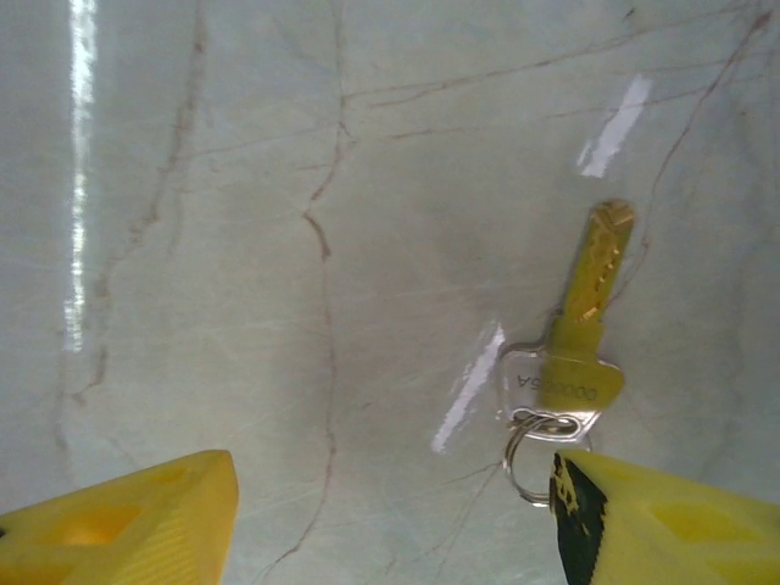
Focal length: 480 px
Is the key at 556,378 left or right of the robot hand? Answer in a sentence.
Answer: The answer is right.
Find the gripper-frame vertical offset from the pointing axis to the key at 556,378. Answer in a sentence.
Answer: The key at 556,378 is 1.4 cm up.
How far to go forward till I'm level with the key at 556,378? Tell me briefly.
Answer: Something like 1.2 cm.
